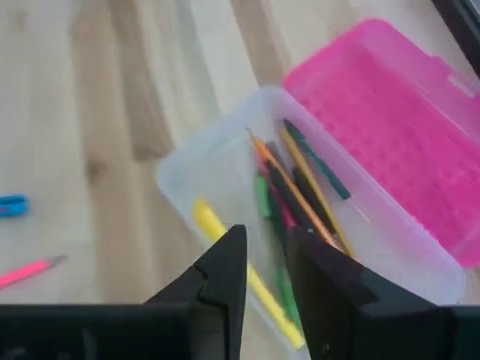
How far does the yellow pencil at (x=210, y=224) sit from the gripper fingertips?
0.156 metres
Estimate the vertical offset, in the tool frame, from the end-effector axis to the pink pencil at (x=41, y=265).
down by 0.097 metres
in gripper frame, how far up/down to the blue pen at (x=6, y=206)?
down by 0.056 metres
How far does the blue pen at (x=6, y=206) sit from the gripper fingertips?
0.253 metres
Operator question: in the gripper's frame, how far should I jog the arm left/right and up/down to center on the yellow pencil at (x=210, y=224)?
left by 0.032 metres, down by 0.068 metres
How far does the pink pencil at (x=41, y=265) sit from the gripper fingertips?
0.228 metres
